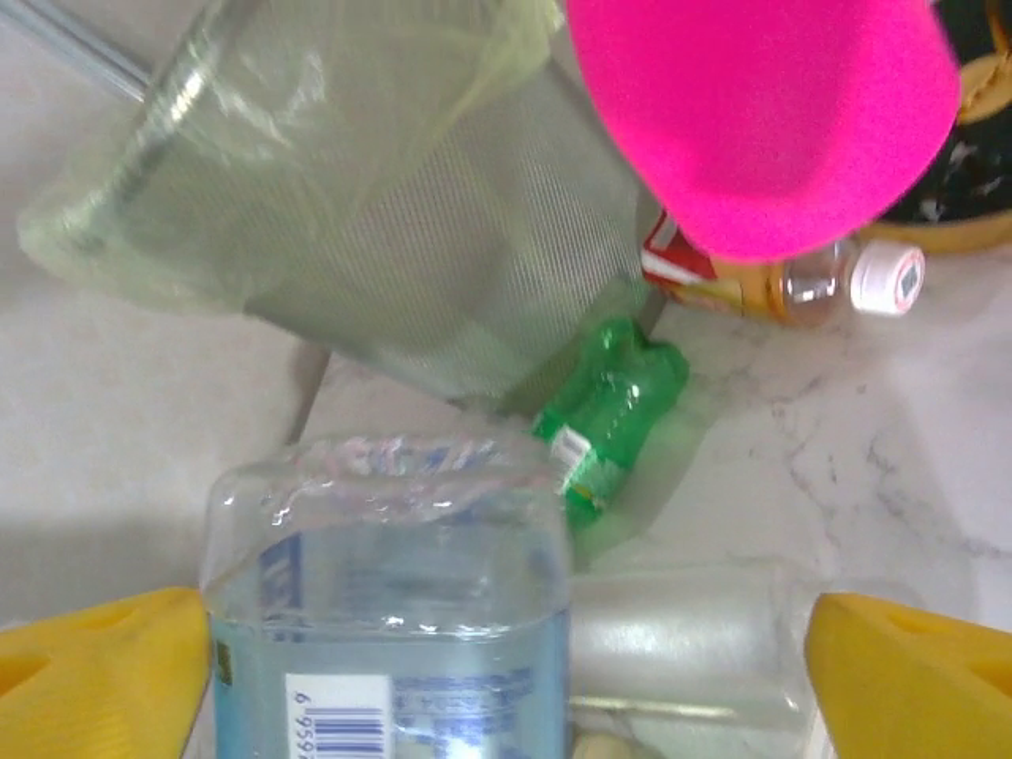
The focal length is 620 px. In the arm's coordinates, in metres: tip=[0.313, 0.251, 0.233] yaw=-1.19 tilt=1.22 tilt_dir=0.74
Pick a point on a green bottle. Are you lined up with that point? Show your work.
Green bottle: at (626, 383)
Where the gripper would land if lowered vertically: (937, 757)
Offset right in the image ≈ -0.073 m
Offset up in the image ≈ 0.175 m
Image right, in the arm's axes = (cos(yaw), sin(yaw)) = (cos(-1.19), sin(-1.19)) = (0.372, -0.928)
Image up, in the arm's axes = (-sin(yaw), cos(yaw)) = (0.928, 0.372)
Move = offset right × image right + offset up × image up = -0.073 × (0.372, -0.928) + 0.175 × (0.928, 0.372) = (0.135, 0.133) m
New position = tip + move = (0.313, 0.251) + (0.135, 0.133) = (0.448, 0.384) m
Length of the move = √(0.135² + 0.133²) = 0.190 m
Lined up (within 0.02 m)? 0.190 ≥ 0.02, so no
